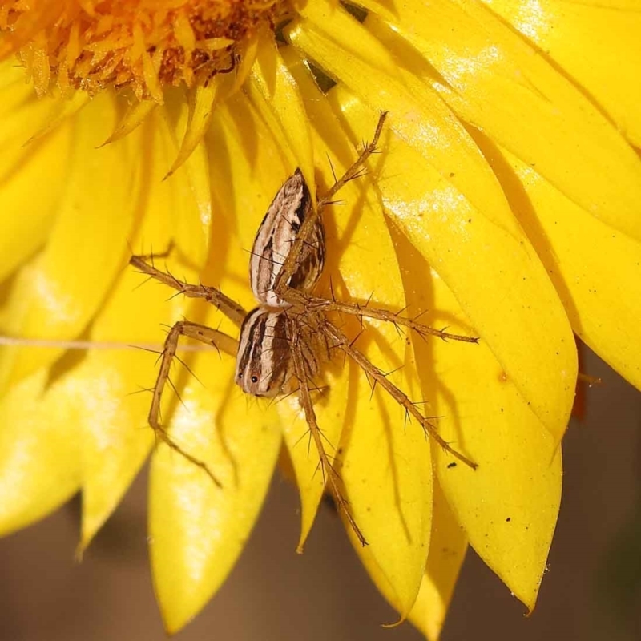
(1) Measure the width of the lynx spider seen at (287, 321) from the image.
Solution: approximately 1.3 centimetres
(2) I'd like the distance from the camera to the yellow petal seen at (353, 404).
Solution: approximately 4.6 centimetres
(3) Before I do anything, I need to know how wide the curled yellow petal seen at (480, 371) is.
Solution: approximately 0.5 centimetres
(4) real length of the yellow petal seen at (353, 404)?
Solution: approximately 2.0 centimetres
